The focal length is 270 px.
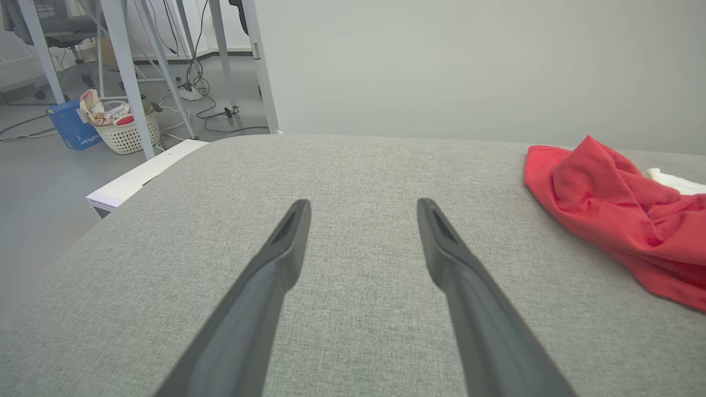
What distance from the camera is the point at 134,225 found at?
0.274 meters

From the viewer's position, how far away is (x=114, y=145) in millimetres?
1135

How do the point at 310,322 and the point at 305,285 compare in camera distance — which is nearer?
the point at 310,322

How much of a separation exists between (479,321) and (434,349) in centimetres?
12.6

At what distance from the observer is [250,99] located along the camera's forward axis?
5.624 ft

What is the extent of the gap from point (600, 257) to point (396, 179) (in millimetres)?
190

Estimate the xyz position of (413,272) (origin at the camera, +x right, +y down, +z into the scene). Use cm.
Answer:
(4.7, 6.4, 20.6)

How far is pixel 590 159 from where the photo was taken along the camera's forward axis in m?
0.213

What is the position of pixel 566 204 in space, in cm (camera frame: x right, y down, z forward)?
(18.3, 1.3, 22.5)

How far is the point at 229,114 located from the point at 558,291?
1.632m

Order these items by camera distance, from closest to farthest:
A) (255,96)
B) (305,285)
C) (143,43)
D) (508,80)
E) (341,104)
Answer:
(305,285) < (508,80) < (341,104) < (255,96) < (143,43)

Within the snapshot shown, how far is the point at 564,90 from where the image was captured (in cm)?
52.3

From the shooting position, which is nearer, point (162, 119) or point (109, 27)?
point (109, 27)

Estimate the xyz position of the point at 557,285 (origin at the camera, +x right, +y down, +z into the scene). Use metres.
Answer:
(0.150, 0.071, 0.192)

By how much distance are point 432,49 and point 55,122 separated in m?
1.619

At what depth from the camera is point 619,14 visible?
433mm

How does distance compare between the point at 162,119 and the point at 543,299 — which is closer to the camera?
the point at 543,299

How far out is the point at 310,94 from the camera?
0.642 m

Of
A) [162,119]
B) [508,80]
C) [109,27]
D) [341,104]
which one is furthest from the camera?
[162,119]

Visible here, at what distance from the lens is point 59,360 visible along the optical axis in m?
0.166

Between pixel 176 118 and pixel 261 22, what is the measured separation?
118.1 cm

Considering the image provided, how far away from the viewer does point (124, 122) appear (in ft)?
3.675

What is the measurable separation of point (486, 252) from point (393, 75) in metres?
0.468
